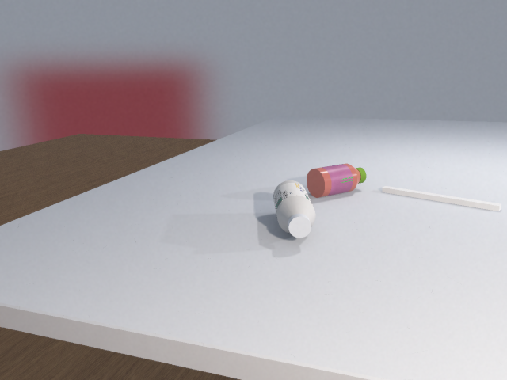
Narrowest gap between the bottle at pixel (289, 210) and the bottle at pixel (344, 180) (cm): 7.3 centimeters
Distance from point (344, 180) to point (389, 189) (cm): 9.2 centimeters
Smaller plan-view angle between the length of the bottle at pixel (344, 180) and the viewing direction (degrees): 59°
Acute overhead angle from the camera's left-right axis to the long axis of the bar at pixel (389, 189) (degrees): 38°
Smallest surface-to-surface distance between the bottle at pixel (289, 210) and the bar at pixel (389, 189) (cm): 19.3 centimeters
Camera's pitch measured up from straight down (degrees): 75°
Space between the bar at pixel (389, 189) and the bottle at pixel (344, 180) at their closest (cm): 3.4 centimeters
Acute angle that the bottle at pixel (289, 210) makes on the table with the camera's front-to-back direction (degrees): 1°
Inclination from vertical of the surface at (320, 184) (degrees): 0°
